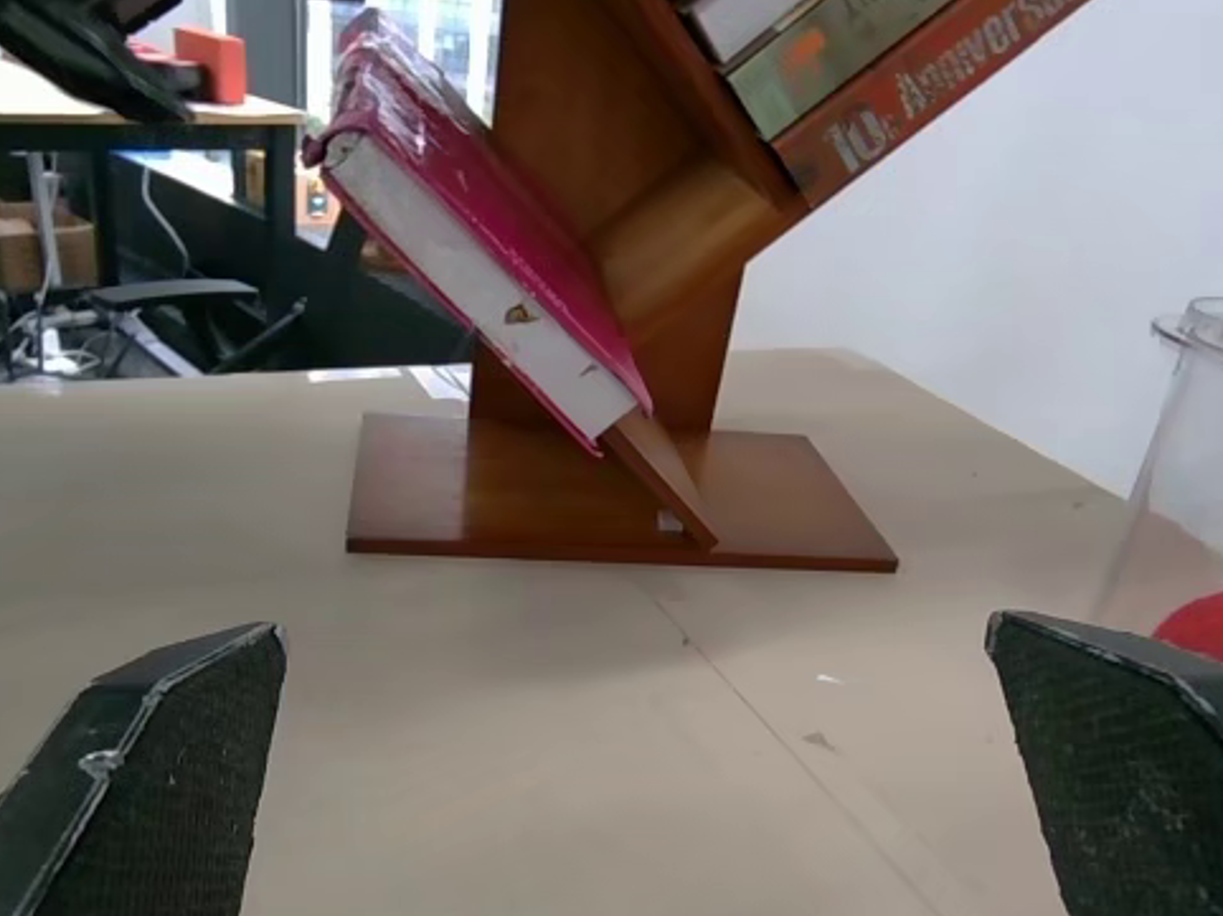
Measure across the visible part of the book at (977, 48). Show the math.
Physical size ≈ 3.2 cm
Endpoints: (947, 9), (995, 71)
Apparent size = √((995 - 947)² + (71 - 9)²) = 78 px
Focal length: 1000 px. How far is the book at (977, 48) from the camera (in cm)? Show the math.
Depth = focal length × physical size / apparent size = 1000 × 3.2 / 78 = 41.0 cm
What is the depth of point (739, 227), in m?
0.46
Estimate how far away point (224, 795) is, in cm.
8.5
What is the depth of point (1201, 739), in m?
0.07
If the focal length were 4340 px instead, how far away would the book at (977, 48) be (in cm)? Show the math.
Depth = focal length × physical size / apparent size = 4340 × 3.2 / 78 = 178.1 cm
